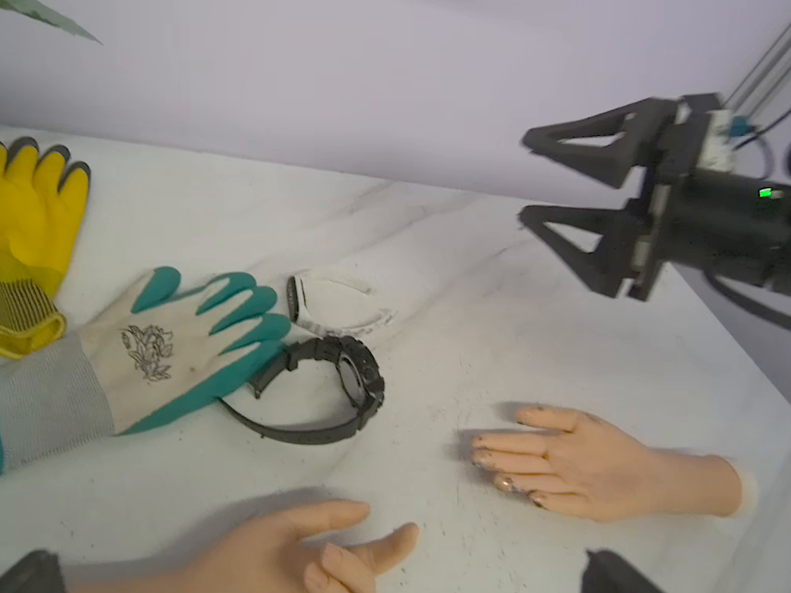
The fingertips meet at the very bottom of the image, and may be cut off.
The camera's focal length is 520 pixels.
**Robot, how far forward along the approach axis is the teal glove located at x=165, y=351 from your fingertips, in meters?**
0.260 meters

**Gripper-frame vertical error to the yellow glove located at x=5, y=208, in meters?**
0.048 meters down

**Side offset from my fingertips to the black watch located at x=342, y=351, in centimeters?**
1.1 centimeters right

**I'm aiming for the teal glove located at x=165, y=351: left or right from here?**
Left

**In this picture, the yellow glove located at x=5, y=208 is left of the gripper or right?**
Left

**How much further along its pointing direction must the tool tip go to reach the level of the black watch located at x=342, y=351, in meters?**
0.279 meters

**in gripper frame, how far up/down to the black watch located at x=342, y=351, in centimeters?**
13.9 centimeters down

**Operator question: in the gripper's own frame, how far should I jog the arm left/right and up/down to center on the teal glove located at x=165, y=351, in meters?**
0.118 meters left / 0.126 meters down

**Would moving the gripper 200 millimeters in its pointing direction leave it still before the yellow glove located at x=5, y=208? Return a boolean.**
True

